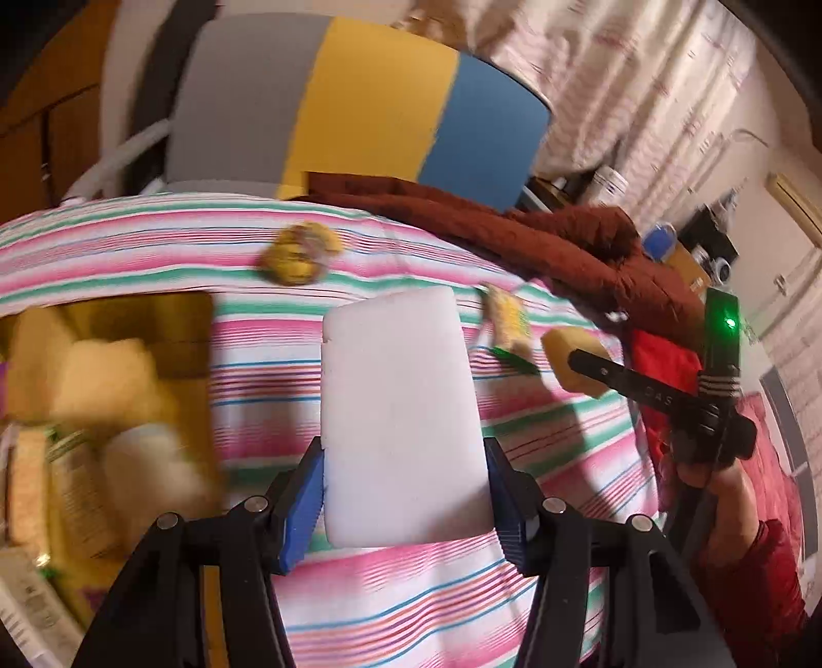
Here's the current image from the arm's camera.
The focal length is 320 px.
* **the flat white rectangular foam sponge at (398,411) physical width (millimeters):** 56
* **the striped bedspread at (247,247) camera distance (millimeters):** 272
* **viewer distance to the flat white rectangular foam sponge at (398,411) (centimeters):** 10.6
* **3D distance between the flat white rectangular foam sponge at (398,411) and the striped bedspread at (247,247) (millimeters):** 260
